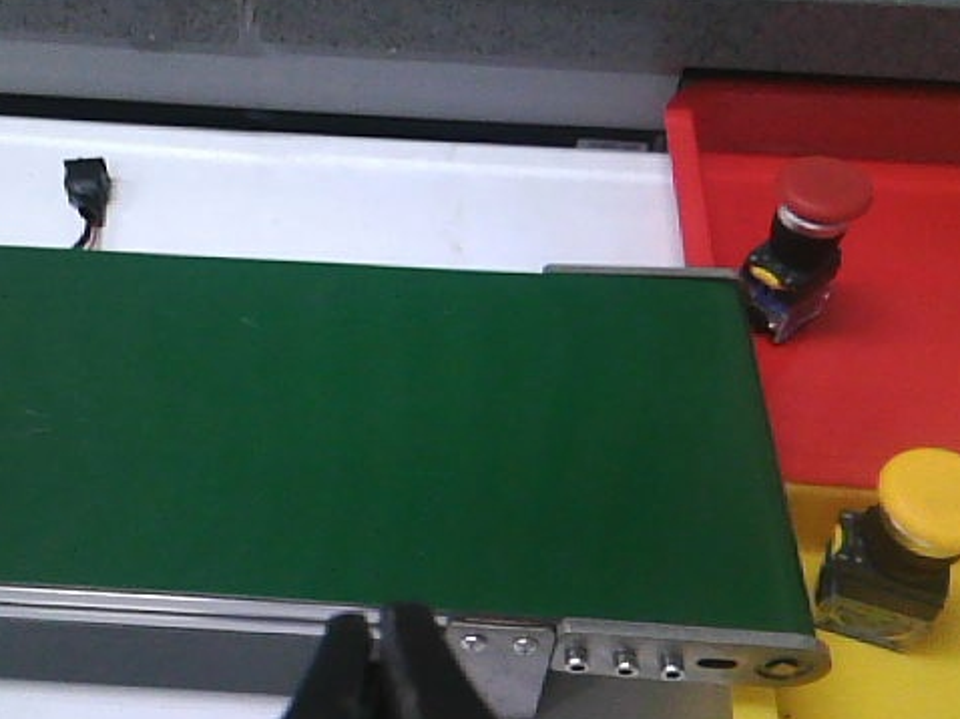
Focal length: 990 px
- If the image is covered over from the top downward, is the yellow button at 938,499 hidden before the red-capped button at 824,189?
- no
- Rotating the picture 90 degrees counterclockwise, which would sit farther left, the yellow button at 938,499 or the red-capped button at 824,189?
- the red-capped button
